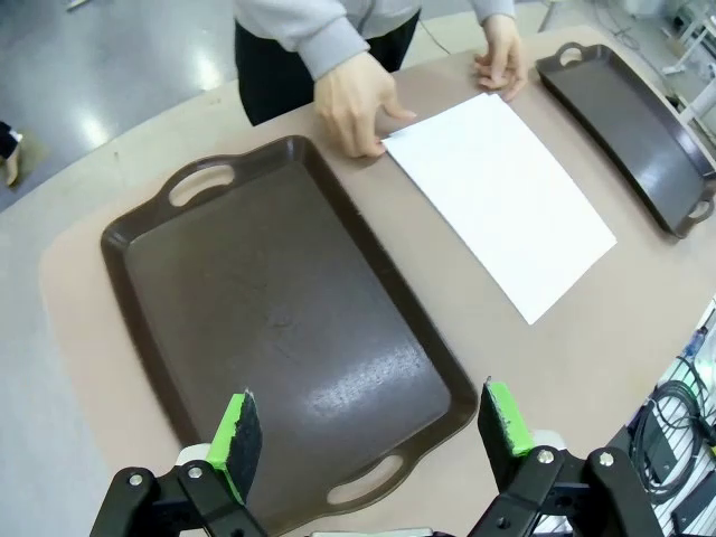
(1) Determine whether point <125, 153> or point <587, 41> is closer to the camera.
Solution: point <587, 41>
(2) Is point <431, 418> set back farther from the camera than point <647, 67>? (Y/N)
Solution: N
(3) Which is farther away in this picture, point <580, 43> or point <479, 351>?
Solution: point <580, 43>
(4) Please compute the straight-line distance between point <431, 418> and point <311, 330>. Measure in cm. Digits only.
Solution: 15.8
